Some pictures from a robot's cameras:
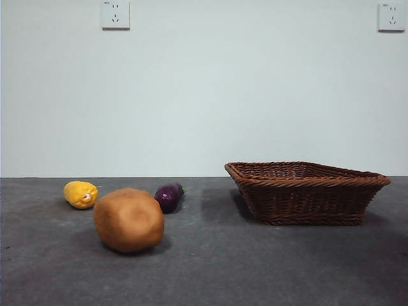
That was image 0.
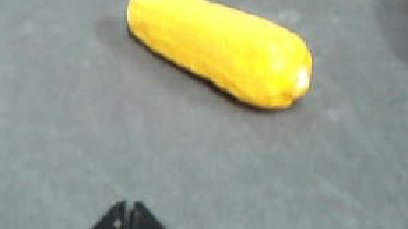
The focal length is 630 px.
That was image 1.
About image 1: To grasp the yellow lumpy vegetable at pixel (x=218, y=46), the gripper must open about 0.043 m.
